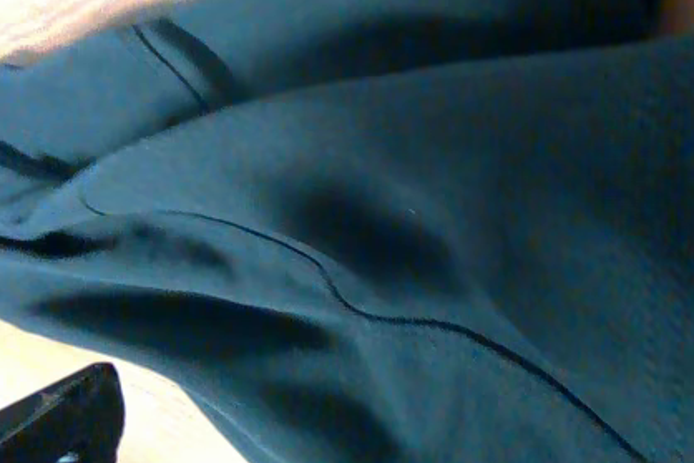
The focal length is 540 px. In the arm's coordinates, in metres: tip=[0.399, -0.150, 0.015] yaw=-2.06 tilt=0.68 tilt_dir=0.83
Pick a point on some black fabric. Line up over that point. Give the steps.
Black fabric: pixel (361, 191)
Going straight down, the gripper lands at: (441, 367)
Offset right in the picture ≈ -0.017 m
Offset up in the picture ≈ 0.035 m
Picture right, in the arm's axes = (cos(yaw), sin(yaw)) = (cos(-2.06), sin(-2.06)) = (-0.470, -0.883)
Picture up, in the arm's axes = (-sin(yaw), cos(yaw)) = (0.883, -0.470)
Move = offset right × picture right + offset up × picture up = -0.017 × (-0.470, -0.883) + 0.035 × (0.883, -0.470) = (0.039, -0.001) m
Goal = tip + move = (0.399, -0.150) + (0.039, -0.001) = (0.438, -0.151) m
Distance to move = √(0.039² + (-0.001)²) = 0.039 m
Lined up before the move (within 0.02 m)? 0.039 ≥ 0.02, so no
